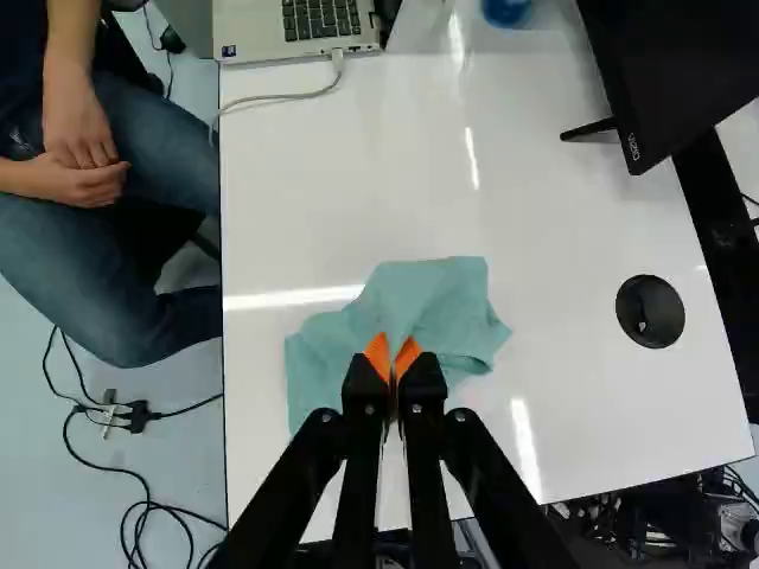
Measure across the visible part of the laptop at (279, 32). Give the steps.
True span ≈ 22.5 cm
Edges: (214, 32), (381, 32)
Span in the image = 381 − 214 = 167 px
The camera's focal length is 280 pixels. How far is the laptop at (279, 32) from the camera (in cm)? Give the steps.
Distance from the camera = focal length × true span ÷ span in the image = 280 × 22.5 ÷ 167 = 37.7 cm
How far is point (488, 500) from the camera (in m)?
0.097
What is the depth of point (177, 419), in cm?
101.6
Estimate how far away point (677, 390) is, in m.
0.324
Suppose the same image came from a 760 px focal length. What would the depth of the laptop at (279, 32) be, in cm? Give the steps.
Distance from the camera = focal length × true span ÷ span in the image = 760 × 22.5 ÷ 167 = 102.4 cm
